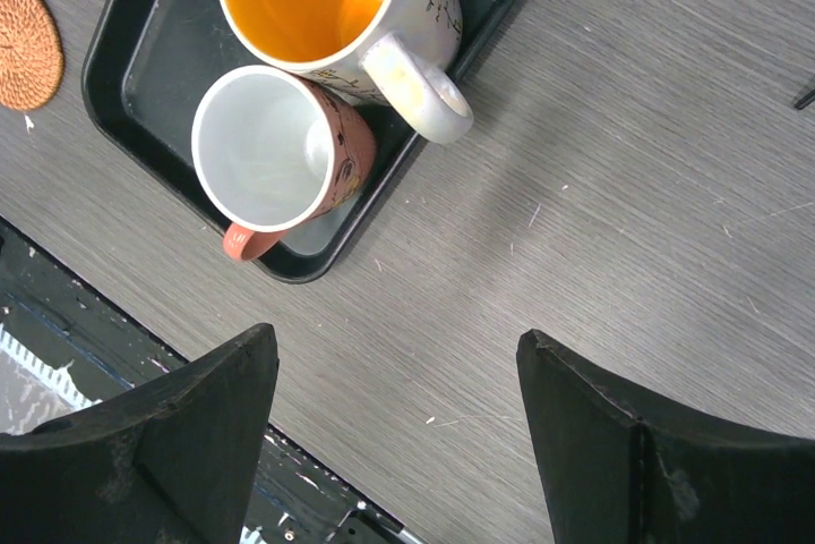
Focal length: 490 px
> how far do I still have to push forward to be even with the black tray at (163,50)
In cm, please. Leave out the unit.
28.4
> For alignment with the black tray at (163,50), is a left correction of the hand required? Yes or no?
yes
